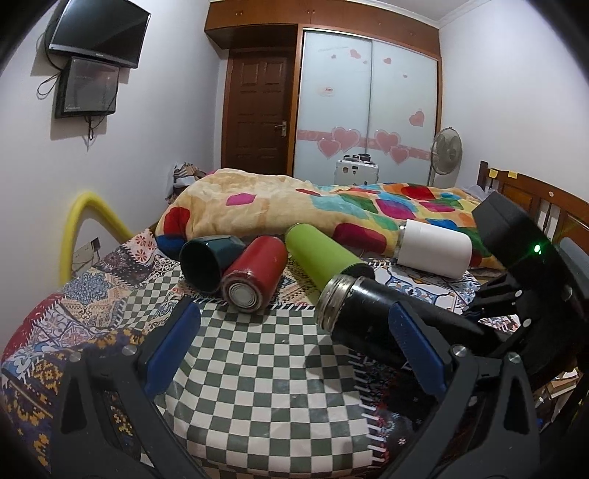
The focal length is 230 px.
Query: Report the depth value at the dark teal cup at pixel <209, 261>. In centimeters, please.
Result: I'd estimate 28.3 centimeters.
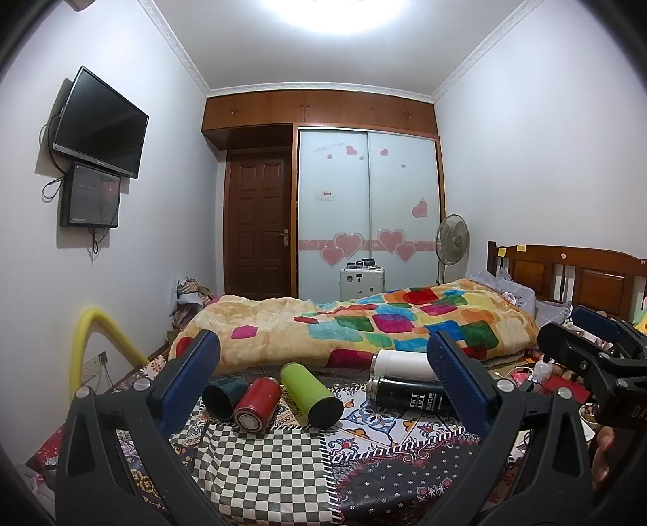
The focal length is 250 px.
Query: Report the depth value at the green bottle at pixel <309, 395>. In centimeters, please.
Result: I'd estimate 37.6 centimeters.
